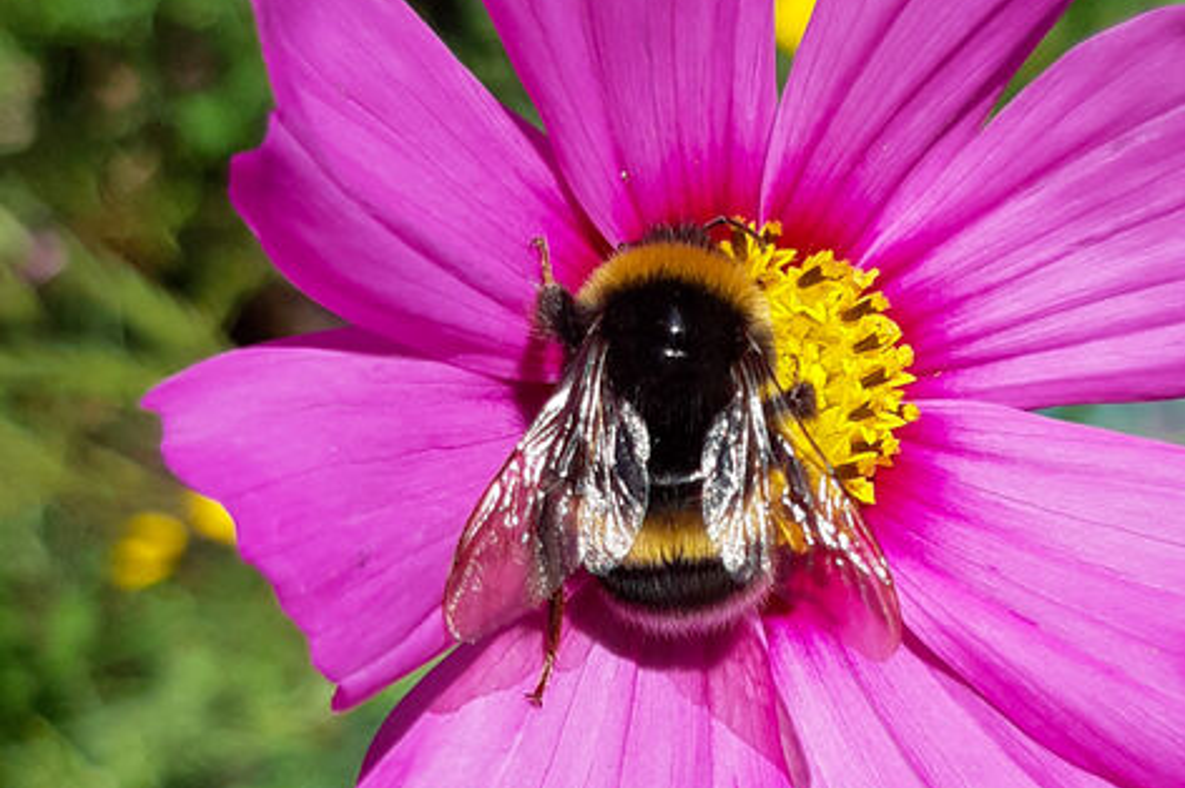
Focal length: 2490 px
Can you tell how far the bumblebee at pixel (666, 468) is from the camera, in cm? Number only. 13.2
